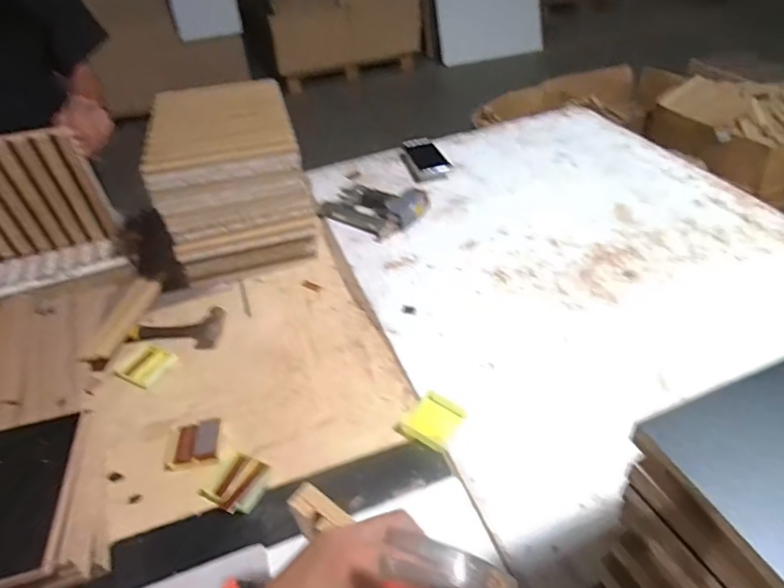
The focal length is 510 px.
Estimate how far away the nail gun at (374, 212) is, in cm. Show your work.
Edges: (319, 206), (424, 213)
Actual size ≈ 21.7 cm
Size in pixels = sqrt((424 - 319)^2 + (213 - 206)^2) = 105 px
Depth = focal length * actual size / size in pixels = 510 * 21.7 / 105 = 105.4 cm
